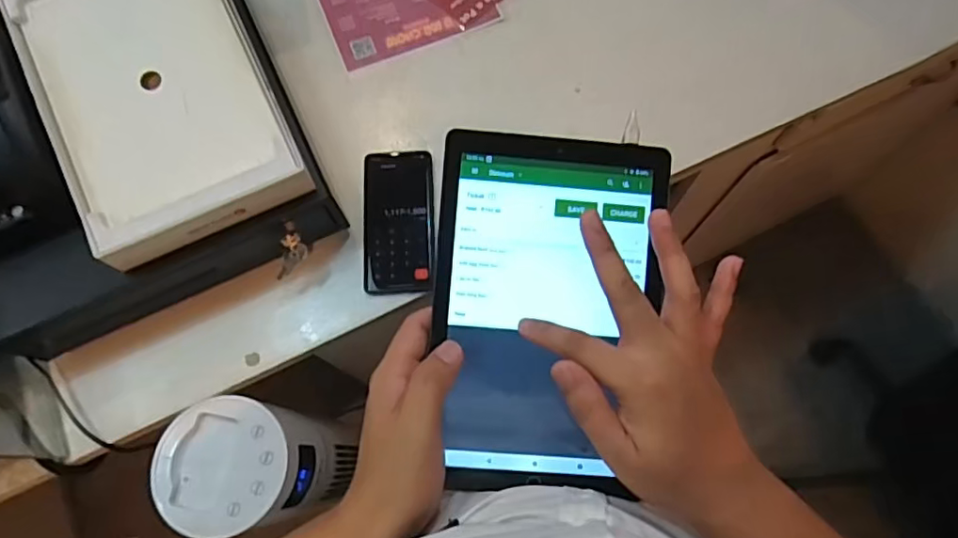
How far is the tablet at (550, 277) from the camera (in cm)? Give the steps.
Edge pixels: (559, 138), (532, 484)
Real span: about 24.2 cm
Apparent span = sqrt((559 - 532)^2 + (484 - 138)^2) = 347 px
Focal length: about 580 px
Depth = focal length * real span / apparent span = 580 * 24.2 / 347 = 40.4 cm
